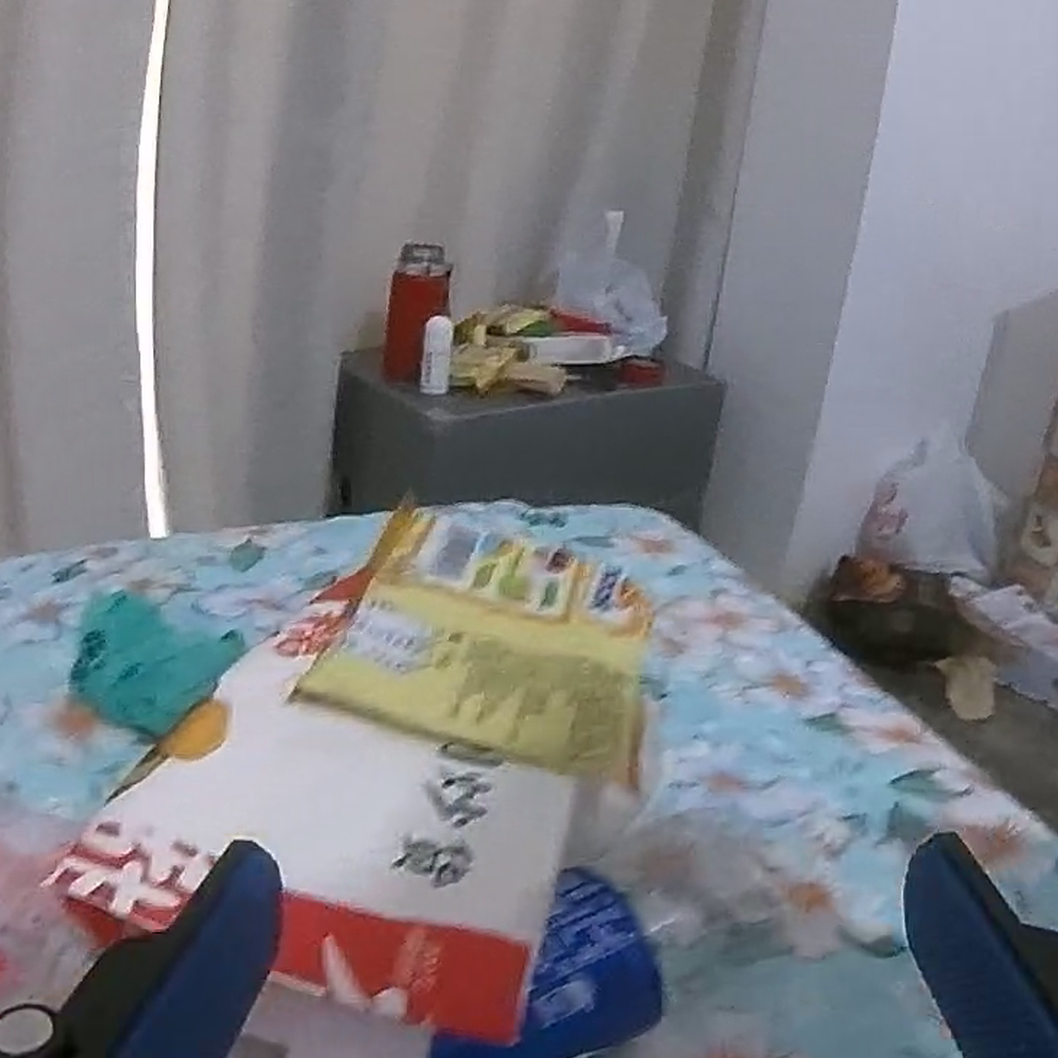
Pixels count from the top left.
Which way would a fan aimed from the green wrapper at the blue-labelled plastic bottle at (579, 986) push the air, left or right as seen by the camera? right
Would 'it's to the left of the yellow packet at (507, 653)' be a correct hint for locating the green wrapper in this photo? yes
